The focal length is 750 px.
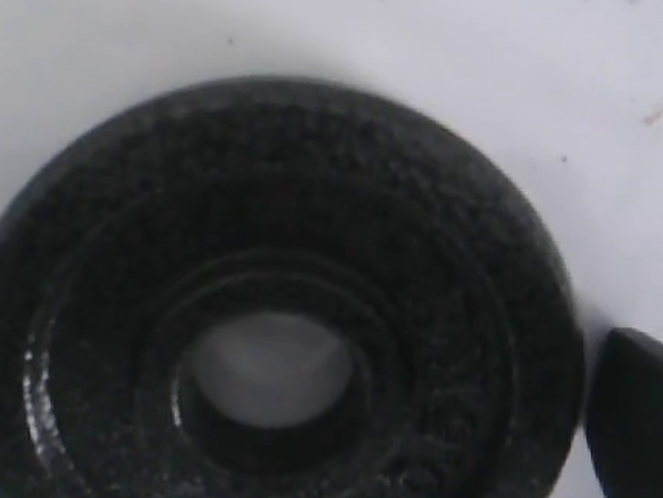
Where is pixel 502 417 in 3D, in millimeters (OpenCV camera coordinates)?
(23, 23, 108)

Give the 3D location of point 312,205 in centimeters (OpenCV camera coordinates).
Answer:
(-0.2, -0.6, 9.6)

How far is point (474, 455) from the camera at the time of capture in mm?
110

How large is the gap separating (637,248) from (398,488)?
4.7 centimetres

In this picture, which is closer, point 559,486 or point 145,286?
point 145,286

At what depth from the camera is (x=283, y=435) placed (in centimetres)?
11.2

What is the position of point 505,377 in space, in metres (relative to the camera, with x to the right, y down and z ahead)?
(0.023, 0.017, 0.105)

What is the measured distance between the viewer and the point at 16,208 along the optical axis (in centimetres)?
9.8

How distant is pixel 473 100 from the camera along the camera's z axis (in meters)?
0.10

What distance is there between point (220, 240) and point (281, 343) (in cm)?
2.0

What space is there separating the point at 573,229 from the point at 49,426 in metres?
0.08

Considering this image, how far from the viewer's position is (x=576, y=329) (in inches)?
4.14

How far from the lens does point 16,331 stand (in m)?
0.10

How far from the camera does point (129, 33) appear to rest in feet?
0.31

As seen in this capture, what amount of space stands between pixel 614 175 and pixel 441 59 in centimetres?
2.9

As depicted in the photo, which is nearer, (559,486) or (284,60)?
(284,60)

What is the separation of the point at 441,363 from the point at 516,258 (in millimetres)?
17

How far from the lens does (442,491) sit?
113mm

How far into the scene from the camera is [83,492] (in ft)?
0.36

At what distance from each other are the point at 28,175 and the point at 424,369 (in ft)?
0.20
